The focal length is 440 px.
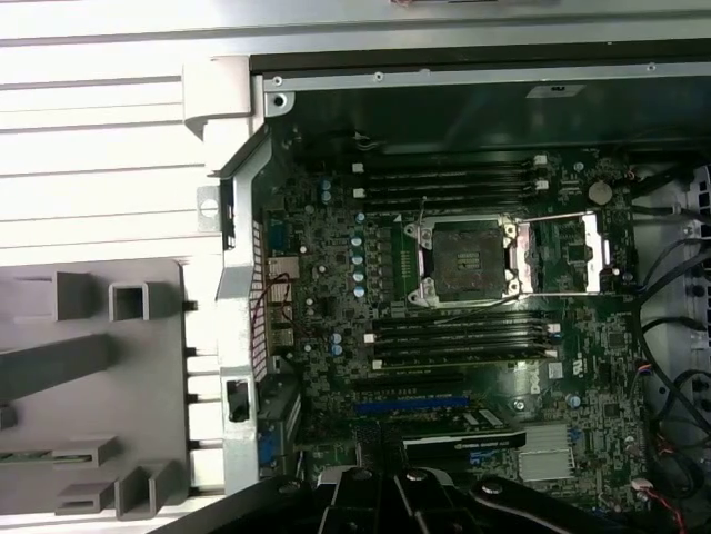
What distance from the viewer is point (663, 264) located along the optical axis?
1.247ft

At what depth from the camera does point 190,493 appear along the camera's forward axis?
37.4 centimetres

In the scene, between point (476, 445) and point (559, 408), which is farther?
point (559, 408)

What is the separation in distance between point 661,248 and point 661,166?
7.3cm

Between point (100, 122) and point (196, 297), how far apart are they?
0.576 ft

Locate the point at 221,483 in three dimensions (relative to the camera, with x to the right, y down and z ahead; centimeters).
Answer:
(-11.2, 18.1, 37.4)

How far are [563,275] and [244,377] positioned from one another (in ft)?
0.919

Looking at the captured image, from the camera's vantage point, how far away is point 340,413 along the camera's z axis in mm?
359

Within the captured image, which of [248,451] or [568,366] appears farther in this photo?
[568,366]

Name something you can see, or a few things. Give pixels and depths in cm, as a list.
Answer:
- socket [461,261]: 36.3 cm

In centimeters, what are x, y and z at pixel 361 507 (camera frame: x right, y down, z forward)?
(0.2, 4.9, 9.2)

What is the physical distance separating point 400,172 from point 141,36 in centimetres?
26.0

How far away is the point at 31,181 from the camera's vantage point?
0.380m

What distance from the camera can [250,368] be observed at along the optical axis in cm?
21.0

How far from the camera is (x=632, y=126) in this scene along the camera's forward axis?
1.061 feet

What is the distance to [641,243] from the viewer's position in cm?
38.2

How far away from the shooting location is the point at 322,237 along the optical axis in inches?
14.28

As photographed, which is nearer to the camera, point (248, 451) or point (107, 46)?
point (248, 451)
